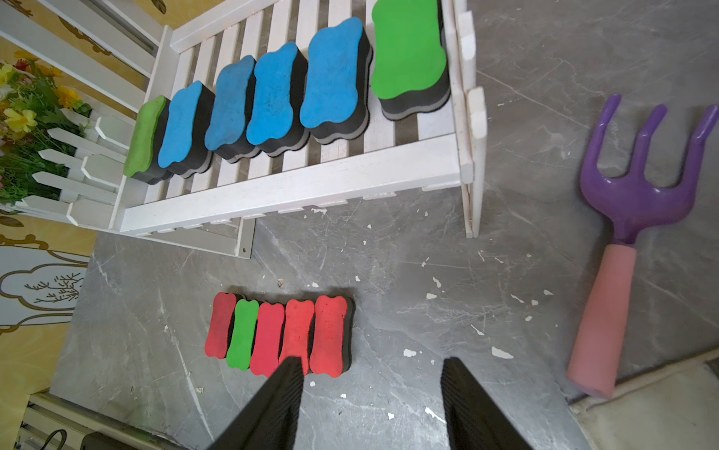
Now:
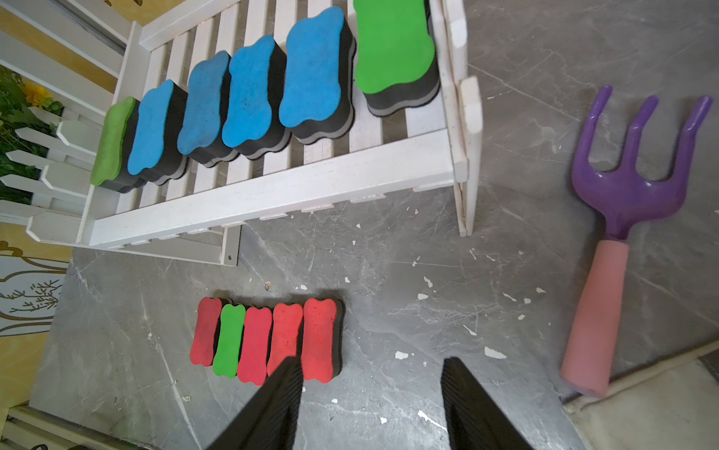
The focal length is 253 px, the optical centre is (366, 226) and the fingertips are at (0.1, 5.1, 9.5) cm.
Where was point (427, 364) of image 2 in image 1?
[435, 362]
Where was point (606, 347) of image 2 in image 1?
[613, 350]
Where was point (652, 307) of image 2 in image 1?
[659, 311]
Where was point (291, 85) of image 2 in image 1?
[311, 89]
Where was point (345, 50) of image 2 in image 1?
[363, 57]
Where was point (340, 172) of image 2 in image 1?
[355, 171]
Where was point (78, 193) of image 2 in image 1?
[111, 183]
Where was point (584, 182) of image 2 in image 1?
[592, 187]
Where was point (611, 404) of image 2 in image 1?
[617, 405]
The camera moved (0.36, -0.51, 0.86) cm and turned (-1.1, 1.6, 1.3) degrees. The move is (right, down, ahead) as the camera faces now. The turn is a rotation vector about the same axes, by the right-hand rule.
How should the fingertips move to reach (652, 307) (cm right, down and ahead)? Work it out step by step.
Match in image 1: (659, 311)
Lens distortion: small
Corrected for the turn = (659, 311) rotated by (1.1, -1.6, -1.3) degrees = (643, 297)
Parallax in y = 297 - 307 = -10 px
Pixels from centre = 297 - 226 = 71 px
Depth = (focal length · move down - pixels from centre · move ahead) / parallax = (253 · (-0.51) - 71 · 0.86) / (-10) = (-129.03 - 61.06) / (-10) = -190.09 / (-10) = 19.0 cm
Right of the camera ≈ 21.5 cm
Down from the camera ≈ 5.7 cm
From the fingertips = (right, down, depth) - fingertips = (21.5, 5.7, 19.0) - (0.1, 5.1, 9.5) = (21.4, 0.6, 9.5) cm
Would the fingertips close on that exact spot? no
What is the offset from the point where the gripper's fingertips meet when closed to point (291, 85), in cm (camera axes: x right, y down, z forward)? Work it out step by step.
Match in image 1: (311, 89)
Lens distortion: small
Corrected for the turn = (311, 89) rotated by (1.1, -1.6, -1.3) degrees = (300, 83)
Parallax in x = 300 - 291 = 9 px, too small to triangulate
Estimated depth ≈ 14.6 cm
Right of the camera ≈ -4.4 cm
Down from the camera ≈ -7.6 cm
From the fingertips = (right, down, depth) - fingertips = (-4.4, -7.6, 14.6) - (0.1, 5.1, 9.5) = (-4.5, -12.7, 5.1) cm
Would the fingertips close on that exact spot? no
